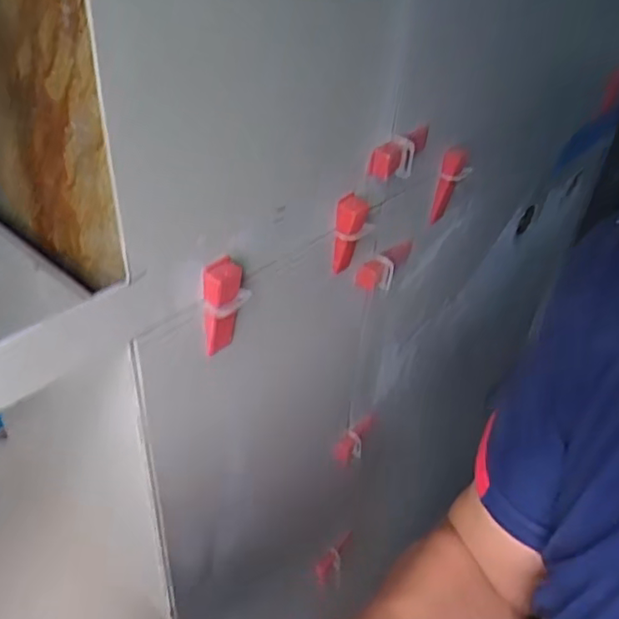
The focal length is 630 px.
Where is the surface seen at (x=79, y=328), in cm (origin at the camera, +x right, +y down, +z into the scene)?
(-11.9, 1.0, 32.7)

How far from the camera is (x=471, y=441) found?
0.936m

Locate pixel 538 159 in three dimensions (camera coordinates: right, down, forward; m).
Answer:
(0.283, -0.185, 0.782)

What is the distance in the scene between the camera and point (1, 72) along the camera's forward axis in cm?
39.7

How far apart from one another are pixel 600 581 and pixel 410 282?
15.49 inches

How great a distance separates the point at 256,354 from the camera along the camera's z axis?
0.642 meters

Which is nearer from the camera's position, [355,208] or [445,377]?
[355,208]

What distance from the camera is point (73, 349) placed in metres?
0.333

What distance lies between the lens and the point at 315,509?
0.767m

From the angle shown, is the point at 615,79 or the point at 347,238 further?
the point at 615,79

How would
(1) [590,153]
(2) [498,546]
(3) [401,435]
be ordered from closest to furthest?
(2) [498,546]
(3) [401,435]
(1) [590,153]

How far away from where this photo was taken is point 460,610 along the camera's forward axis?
15.07 inches

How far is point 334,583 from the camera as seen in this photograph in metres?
0.852

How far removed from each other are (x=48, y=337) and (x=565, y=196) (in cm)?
81.4

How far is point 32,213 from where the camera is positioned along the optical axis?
459mm

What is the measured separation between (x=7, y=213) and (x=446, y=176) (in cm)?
37.2

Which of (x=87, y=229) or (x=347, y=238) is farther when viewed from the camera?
(x=347, y=238)

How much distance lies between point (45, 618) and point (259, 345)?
0.391 meters

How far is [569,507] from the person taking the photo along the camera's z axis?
0.300m

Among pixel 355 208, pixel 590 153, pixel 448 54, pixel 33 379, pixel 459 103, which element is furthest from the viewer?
pixel 590 153

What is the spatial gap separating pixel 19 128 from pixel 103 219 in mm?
92

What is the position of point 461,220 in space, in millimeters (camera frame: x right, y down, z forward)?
(161, -94, 669)

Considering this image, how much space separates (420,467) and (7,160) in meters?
0.652
